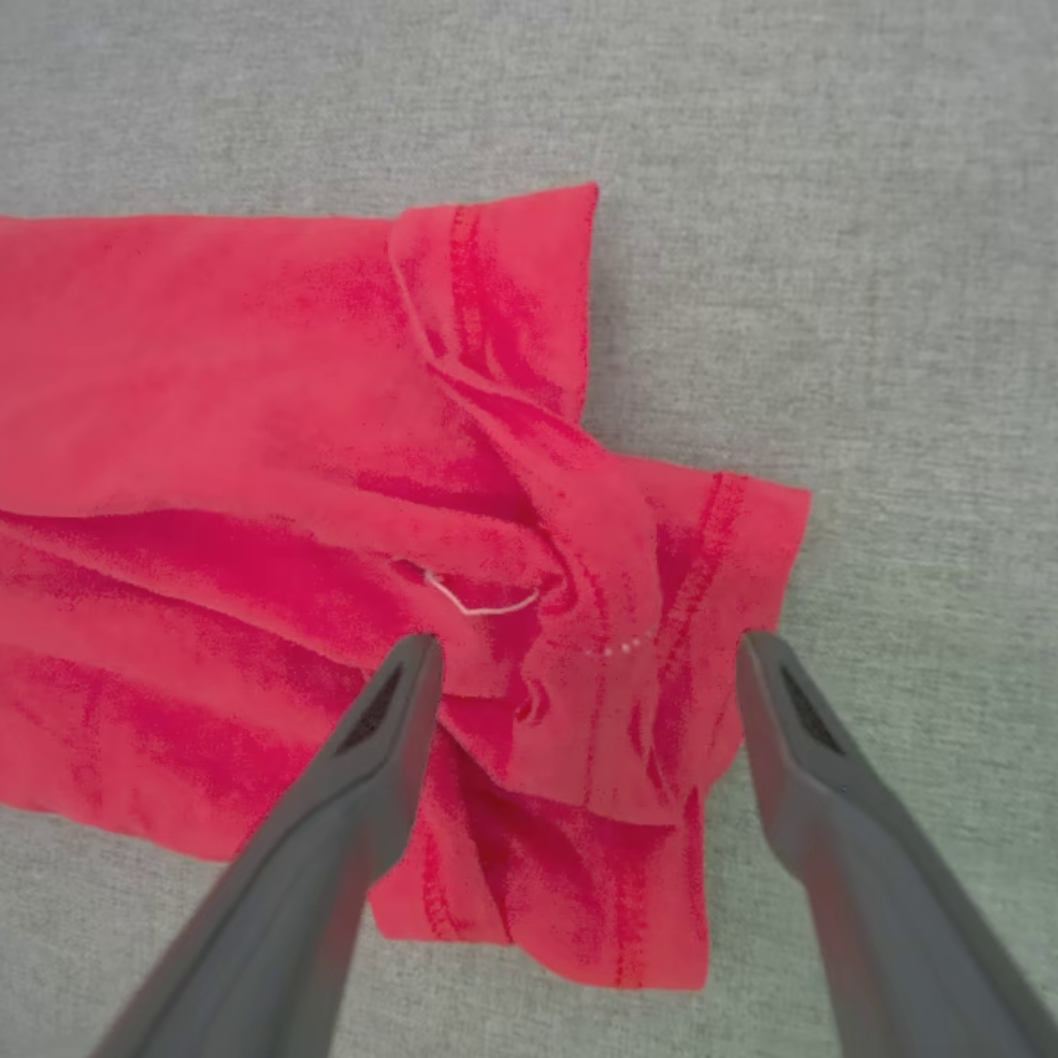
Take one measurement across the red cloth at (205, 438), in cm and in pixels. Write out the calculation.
Actual span ≈ 13.9 cm
Edge pixels: (119, 830), (254, 219)
Span in pixels = √((254 − 119)² + (830 − 219)²) = 626 px
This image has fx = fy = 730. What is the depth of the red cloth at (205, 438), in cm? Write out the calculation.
Depth = focal length × actual span / span in pixels = 730 × 13.9 / 626 = 16.2 cm
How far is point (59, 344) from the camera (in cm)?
17.5
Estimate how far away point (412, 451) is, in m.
0.141
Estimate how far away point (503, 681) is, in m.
0.133
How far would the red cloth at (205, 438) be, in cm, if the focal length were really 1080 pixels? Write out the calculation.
Depth = focal length × actual span / span in pixels = 1080 × 13.9 / 626 = 24.0 cm
